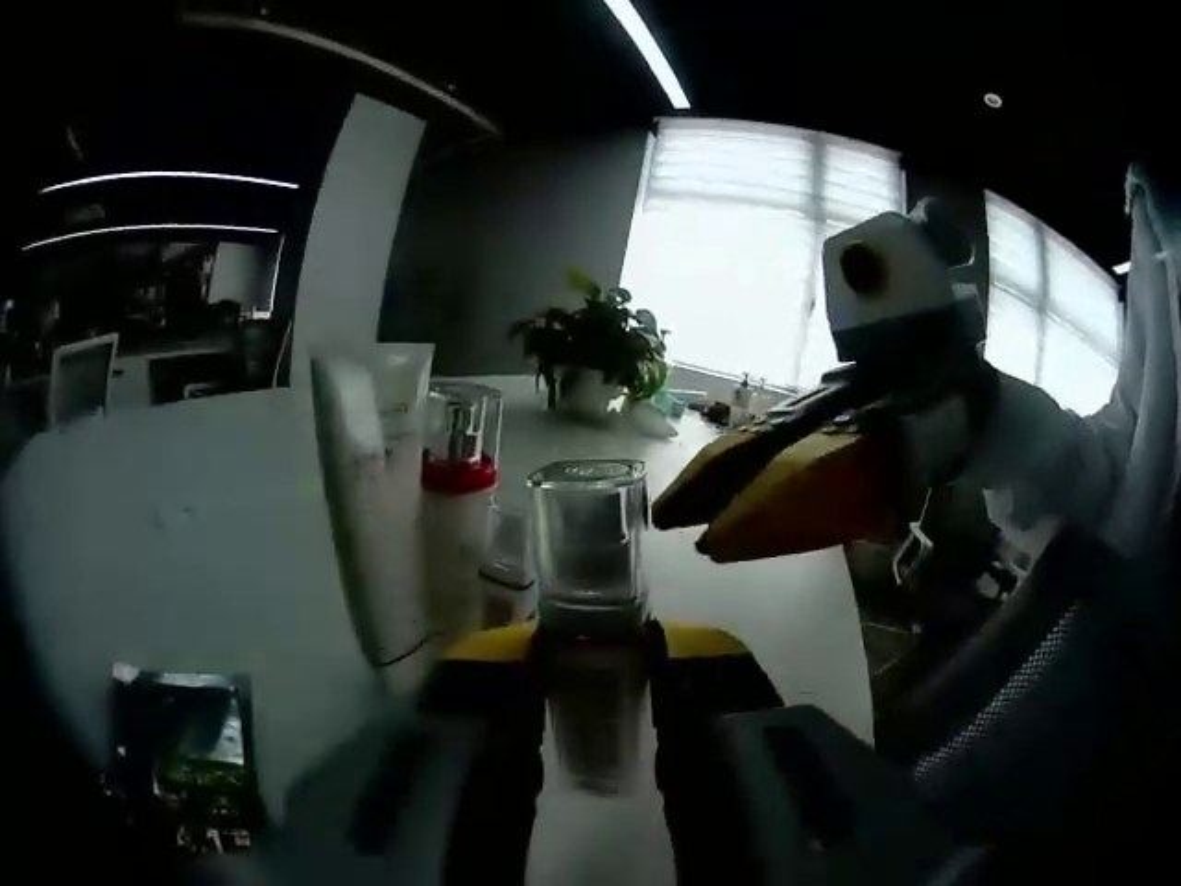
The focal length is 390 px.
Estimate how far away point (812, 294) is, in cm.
193.8
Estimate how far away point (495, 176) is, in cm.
261.1
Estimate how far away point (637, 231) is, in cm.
232.7
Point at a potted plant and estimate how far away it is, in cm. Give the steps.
Position in the image: (596, 351)
Edges: (552, 306), (636, 400)
Apparent size = √((636 − 552)² + (400 − 306)²) = 126 px
Actual size ≈ 29.9 cm
Distance from the camera = focal length × actual size ÷ apparent size = 390 × 29.9 ÷ 126 = 92.5 cm
